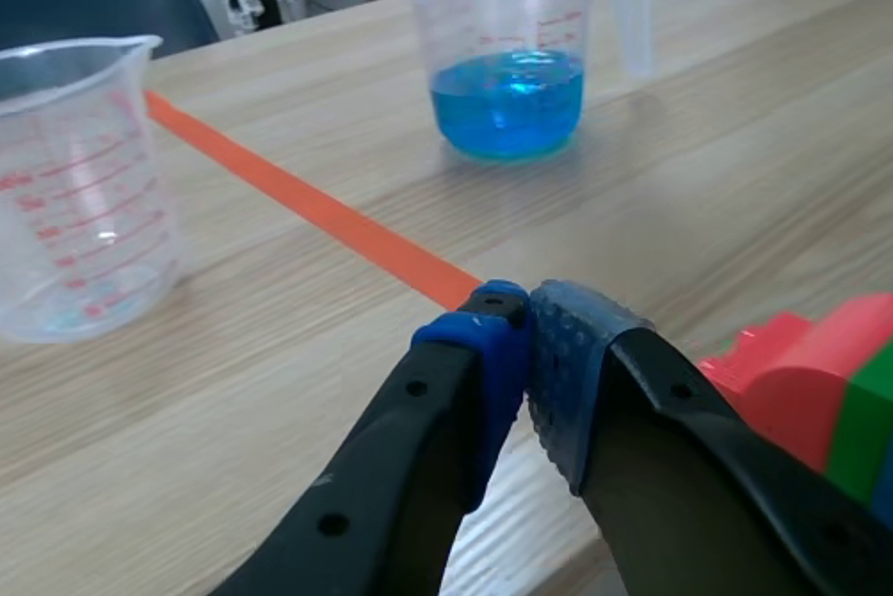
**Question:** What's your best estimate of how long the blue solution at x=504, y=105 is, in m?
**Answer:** 0.072 metres

